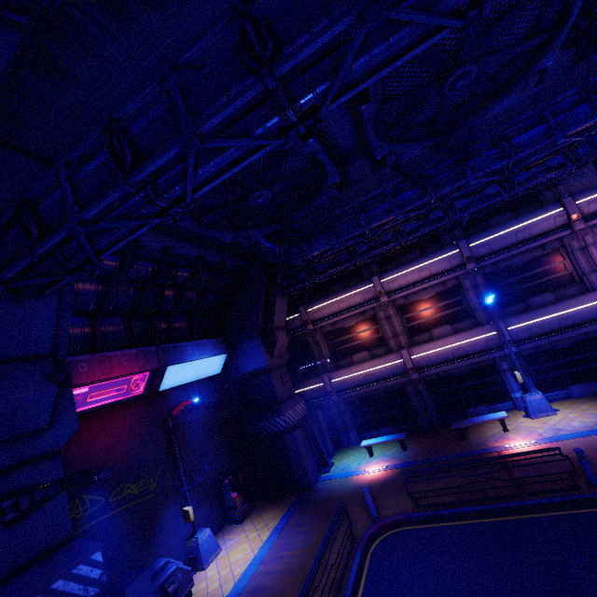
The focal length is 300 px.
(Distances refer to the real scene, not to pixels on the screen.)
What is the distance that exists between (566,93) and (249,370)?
17101mm

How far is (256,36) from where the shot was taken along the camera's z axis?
3.63 meters

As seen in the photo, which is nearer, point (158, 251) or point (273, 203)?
point (273, 203)

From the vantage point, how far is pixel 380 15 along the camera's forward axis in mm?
3029

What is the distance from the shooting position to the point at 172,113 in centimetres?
422

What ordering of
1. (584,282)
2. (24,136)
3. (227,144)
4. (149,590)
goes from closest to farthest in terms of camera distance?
(227,144), (24,136), (149,590), (584,282)

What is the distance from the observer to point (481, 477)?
11.1 meters

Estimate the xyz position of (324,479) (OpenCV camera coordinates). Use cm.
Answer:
(132, 934, 1536)

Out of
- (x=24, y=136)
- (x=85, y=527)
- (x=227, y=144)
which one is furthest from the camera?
(x=85, y=527)

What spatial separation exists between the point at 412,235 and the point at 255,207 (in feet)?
27.0

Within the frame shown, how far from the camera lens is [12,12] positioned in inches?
159

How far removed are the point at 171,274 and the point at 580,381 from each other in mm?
20395

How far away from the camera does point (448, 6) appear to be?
3.33 meters

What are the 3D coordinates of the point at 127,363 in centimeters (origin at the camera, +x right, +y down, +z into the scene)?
(-670, 254, 1168)

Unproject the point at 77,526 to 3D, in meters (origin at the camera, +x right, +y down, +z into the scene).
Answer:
(-6.95, 7.19, 9.41)

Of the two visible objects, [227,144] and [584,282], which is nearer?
[227,144]

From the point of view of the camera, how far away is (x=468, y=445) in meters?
13.8

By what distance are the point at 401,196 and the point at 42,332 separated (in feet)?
37.5

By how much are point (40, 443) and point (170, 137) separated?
292 inches

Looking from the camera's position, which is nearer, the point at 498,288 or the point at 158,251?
the point at 158,251

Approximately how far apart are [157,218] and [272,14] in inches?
133

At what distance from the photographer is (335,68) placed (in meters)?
3.69

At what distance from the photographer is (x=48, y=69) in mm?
5406
